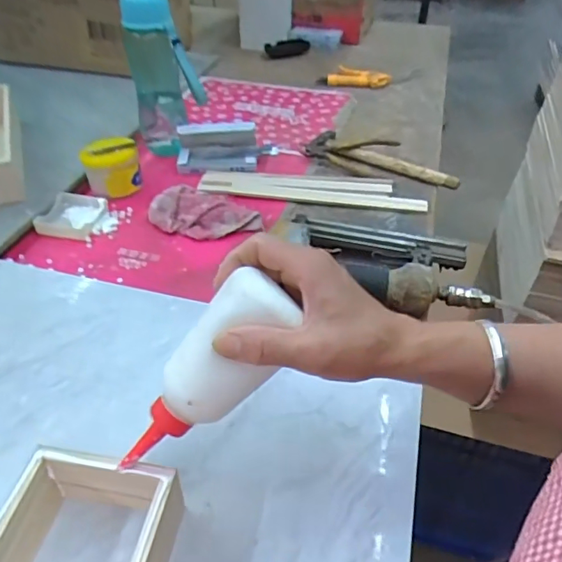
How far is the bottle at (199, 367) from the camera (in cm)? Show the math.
Edge pixels: (261, 271), (121, 468)
Actual span ≈ 15.5 cm
Span in the image = sqrt((261 - 121)^2 + (468 - 271)^2) = 242 px
Focal length ≈ 500 px
Distance from the camera = focal length * actual span / span in the image = 500 * 15.5 / 242 = 32.0 cm
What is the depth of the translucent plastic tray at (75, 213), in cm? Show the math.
Edge pixels: (34, 227), (107, 200)
Actual span ≈ 10.6 cm
Span in the image = sqrt((107 - 34)^2 + (227 - 200)^2) = 78 px
Distance from the camera = focal length * actual span / span in the image = 500 * 10.6 / 78 = 67.9 cm
